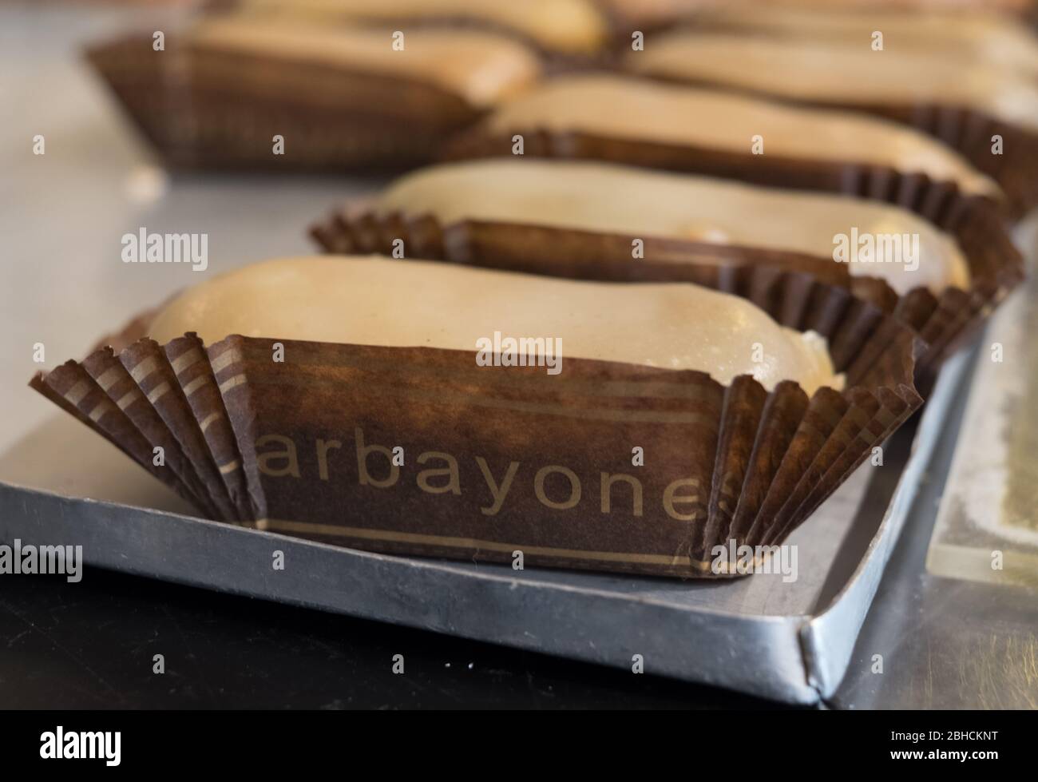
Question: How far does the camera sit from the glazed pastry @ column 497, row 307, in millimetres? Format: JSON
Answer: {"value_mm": 315}

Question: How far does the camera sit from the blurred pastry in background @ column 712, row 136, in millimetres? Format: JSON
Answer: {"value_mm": 442}

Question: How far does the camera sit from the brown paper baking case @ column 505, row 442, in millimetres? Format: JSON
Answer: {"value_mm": 299}

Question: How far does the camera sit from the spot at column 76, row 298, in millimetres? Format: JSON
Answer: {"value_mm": 461}

